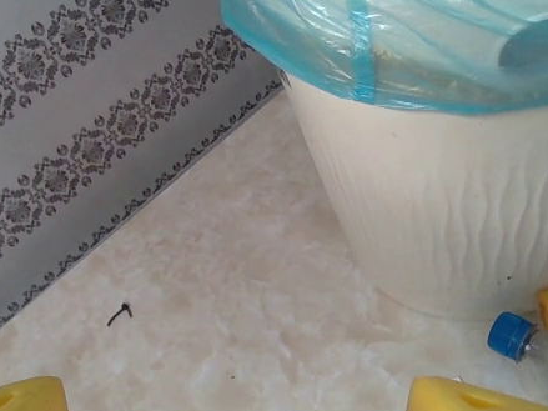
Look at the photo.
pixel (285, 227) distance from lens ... 53.7 centimetres.
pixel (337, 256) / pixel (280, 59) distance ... 27.1 centimetres.
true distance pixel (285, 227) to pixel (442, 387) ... 45.3 centimetres.
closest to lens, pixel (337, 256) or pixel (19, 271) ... Pixel (337, 256).
